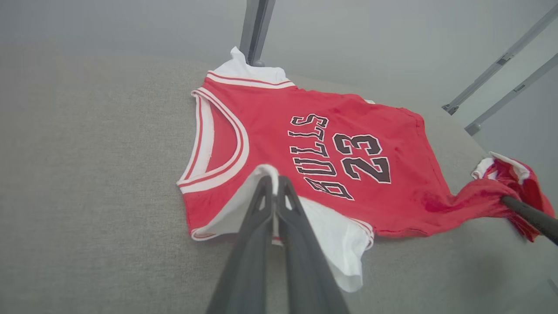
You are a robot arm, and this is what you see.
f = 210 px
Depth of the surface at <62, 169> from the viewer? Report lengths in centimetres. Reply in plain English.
From the viewpoint of this photo, the surface at <62, 169> is 20.3 cm away.
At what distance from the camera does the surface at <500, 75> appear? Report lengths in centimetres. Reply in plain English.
The camera sees the surface at <500, 75> at a depth of 88.4 cm.
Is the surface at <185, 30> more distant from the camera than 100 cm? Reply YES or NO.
NO
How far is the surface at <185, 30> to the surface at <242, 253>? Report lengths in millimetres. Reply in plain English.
Going straight from the surface at <185, 30> to the surface at <242, 253> covers 696 mm.
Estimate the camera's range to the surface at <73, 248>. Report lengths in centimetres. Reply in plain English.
In this image, the depth of the surface at <73, 248> is roughly 17.2 cm.
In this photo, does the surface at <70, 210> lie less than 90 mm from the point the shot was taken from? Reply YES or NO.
NO
